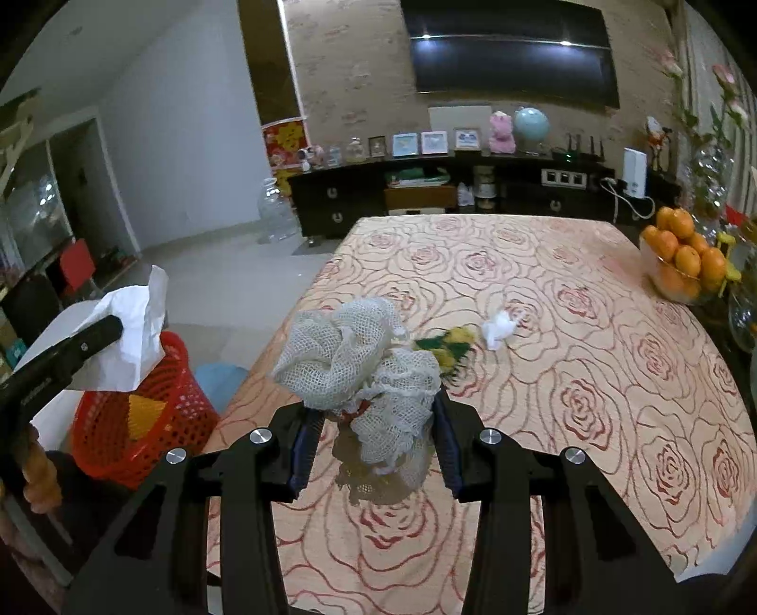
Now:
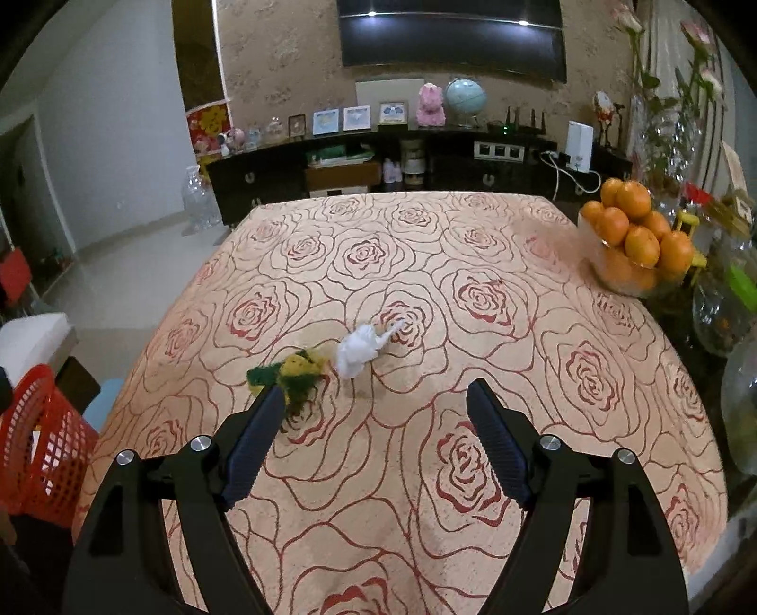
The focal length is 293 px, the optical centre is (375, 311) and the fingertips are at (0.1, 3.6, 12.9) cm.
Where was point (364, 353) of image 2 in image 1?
[505, 331]
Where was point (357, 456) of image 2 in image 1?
[507, 403]
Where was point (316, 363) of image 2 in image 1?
[470, 337]
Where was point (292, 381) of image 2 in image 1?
[457, 346]
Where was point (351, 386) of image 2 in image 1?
[493, 356]
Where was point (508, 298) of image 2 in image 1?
[593, 300]
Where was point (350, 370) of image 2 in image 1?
[495, 343]
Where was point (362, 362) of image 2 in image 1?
[502, 338]
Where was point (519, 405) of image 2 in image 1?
[609, 371]
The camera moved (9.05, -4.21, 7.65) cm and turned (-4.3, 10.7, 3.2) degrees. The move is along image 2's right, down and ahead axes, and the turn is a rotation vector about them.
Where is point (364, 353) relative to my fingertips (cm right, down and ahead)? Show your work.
Same point in image 1: (505, 331)
Lens distortion: too large to triangulate
Estimated depth ≈ 22.6 cm
Right of the camera = (x - centre x) × depth / focal length = (364 - 375) × 22.6 / 293 = -0.8 cm
Down from the camera = (y - centre y) × depth / focal length = (353 - 311) × 22.6 / 293 = 3.2 cm
From the fingertips = (right, down, depth) - fingertips = (-0.8, 3.2, 22.6) - (0.1, 3.6, 12.9) = (-0.9, -0.4, 9.7) cm
If I closed now, would that point be between the fingertips? no
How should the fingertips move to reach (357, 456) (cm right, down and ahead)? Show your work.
Same point in image 1: (507, 403)
Lens distortion: too large to triangulate
Estimated depth ≈ 18.7 cm
Right of the camera ≈ -1.2 cm
Down from the camera ≈ 10.1 cm
From the fingertips = (right, down, depth) - fingertips = (-1.2, 10.1, 18.7) - (0.1, 3.6, 12.9) = (-1.3, 6.5, 5.8) cm
If I closed now, would that point be between the fingertips? no
